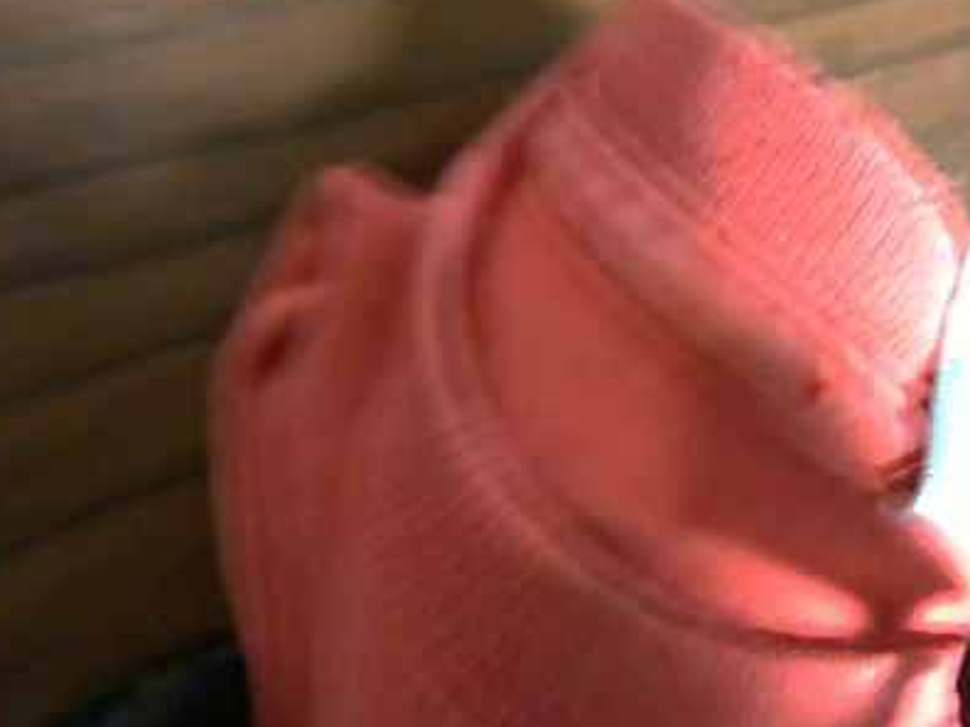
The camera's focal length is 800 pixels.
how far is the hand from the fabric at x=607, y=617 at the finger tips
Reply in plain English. Around 1.6 cm, I'd say.
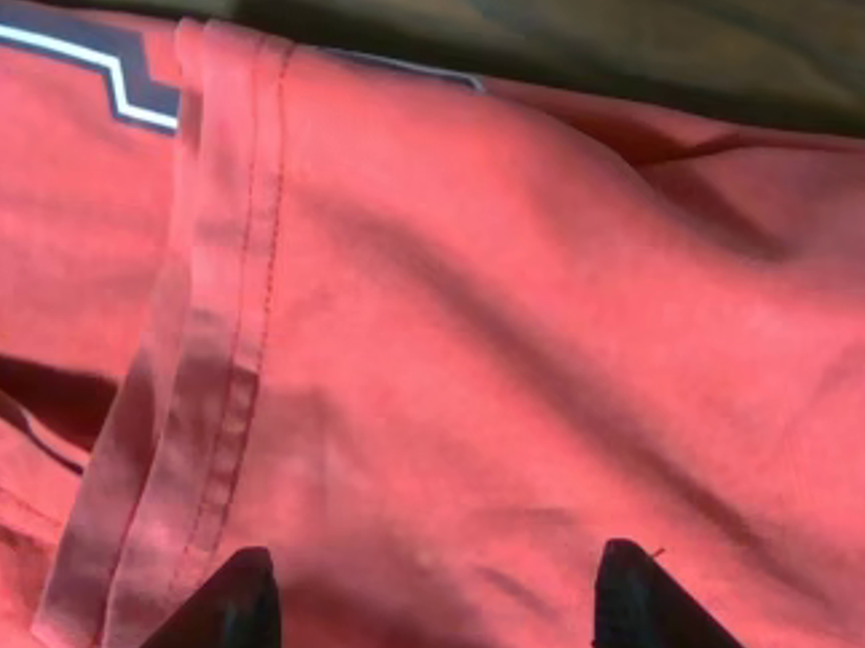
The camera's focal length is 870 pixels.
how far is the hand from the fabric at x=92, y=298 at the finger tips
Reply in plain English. Around 14.3 cm, I'd say.
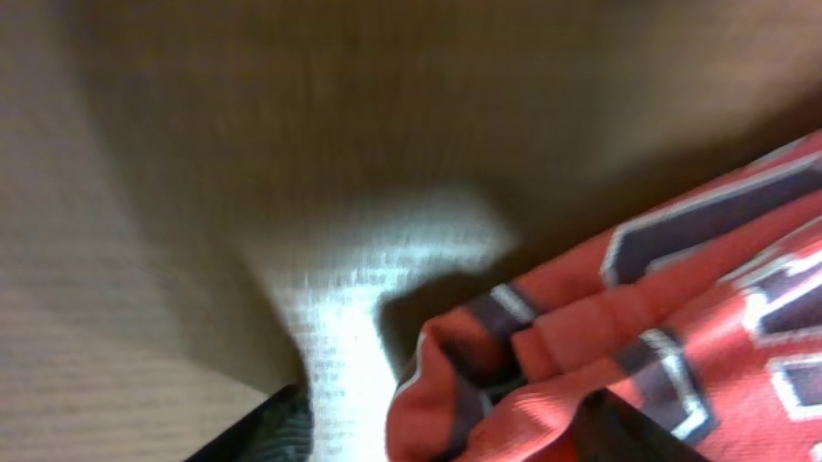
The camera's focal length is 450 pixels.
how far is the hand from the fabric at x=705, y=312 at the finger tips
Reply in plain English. Around 5.6 cm, I'd say.
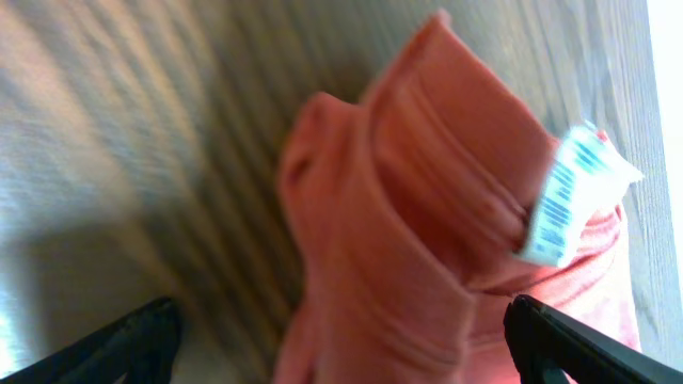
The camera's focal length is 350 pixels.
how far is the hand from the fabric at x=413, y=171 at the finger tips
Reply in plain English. Around 4.4 cm, I'd say.
